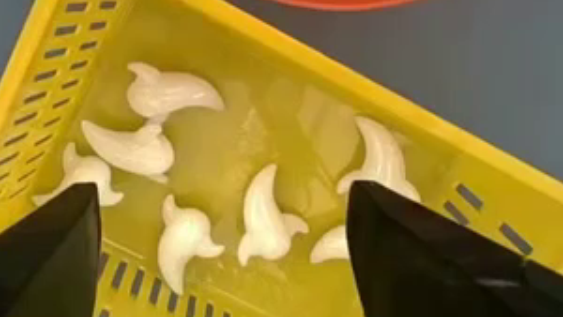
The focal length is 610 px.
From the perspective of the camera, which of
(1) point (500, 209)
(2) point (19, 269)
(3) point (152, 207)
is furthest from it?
(3) point (152, 207)

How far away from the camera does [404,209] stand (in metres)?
0.10

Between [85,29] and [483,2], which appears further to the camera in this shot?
[483,2]

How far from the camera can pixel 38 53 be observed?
0.469 feet

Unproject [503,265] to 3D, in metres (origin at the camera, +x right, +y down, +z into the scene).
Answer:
(0.026, 0.012, 0.079)

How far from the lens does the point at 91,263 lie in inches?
3.48

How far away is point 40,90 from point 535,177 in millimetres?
128

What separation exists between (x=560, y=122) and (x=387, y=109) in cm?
9.2

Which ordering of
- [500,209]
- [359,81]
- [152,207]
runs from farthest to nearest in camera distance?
[152,207] > [500,209] > [359,81]

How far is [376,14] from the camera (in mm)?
201

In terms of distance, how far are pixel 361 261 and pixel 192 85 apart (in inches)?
4.06

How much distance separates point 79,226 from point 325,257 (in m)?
0.15

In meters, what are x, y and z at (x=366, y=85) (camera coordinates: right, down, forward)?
(0.020, -0.018, 0.150)

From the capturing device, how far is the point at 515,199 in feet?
0.61

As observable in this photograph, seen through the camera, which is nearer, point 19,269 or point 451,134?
point 19,269

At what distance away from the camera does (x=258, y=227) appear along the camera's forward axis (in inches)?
8.29

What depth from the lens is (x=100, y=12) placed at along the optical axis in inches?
6.76

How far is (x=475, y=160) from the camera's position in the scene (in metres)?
0.16

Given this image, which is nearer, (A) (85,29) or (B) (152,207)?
(A) (85,29)

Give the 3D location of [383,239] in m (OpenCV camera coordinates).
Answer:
(0.015, 0.012, 0.099)

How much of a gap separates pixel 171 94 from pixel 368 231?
104 millimetres

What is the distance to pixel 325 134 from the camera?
210mm

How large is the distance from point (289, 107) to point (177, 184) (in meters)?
0.05
